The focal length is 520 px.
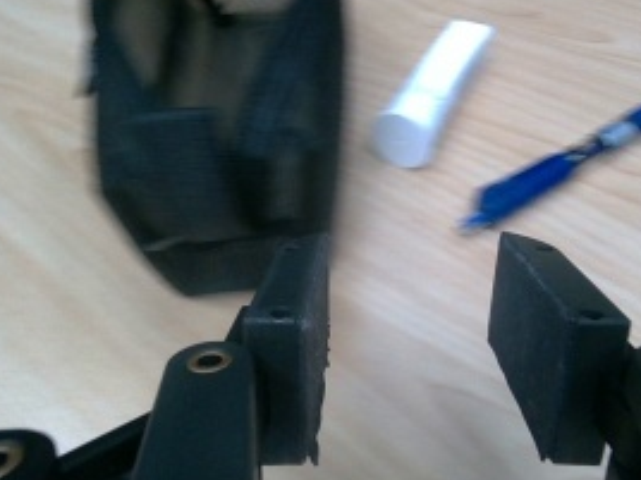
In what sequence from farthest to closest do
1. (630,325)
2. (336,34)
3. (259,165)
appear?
(336,34) > (259,165) > (630,325)

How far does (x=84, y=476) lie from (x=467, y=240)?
0.155 m

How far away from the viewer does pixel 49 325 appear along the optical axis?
0.604ft

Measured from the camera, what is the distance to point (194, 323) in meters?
0.179

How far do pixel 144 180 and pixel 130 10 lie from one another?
9.4 cm

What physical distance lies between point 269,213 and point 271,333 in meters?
0.082

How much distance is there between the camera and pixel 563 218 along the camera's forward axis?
0.194 metres

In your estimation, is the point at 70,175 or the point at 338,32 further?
the point at 70,175

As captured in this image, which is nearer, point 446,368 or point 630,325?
point 630,325

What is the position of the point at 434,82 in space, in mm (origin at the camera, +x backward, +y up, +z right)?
(-218, 67, 48)

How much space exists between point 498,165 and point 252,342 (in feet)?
0.558

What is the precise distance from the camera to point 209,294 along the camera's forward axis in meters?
0.185

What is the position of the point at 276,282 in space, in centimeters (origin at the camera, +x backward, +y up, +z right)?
(-8.5, -0.7, -0.7)

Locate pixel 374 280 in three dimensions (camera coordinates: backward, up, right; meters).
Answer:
(-0.184, -0.015, 0.019)

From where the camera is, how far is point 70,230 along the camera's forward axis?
0.212 meters

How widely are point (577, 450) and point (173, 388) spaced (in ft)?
0.197

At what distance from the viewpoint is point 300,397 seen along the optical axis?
75mm

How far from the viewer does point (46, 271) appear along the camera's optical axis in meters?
0.200

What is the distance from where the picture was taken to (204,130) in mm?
132

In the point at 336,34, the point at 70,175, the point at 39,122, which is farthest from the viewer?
the point at 39,122

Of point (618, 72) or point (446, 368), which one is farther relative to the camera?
point (618, 72)

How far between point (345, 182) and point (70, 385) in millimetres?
123

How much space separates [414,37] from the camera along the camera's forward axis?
0.282 meters
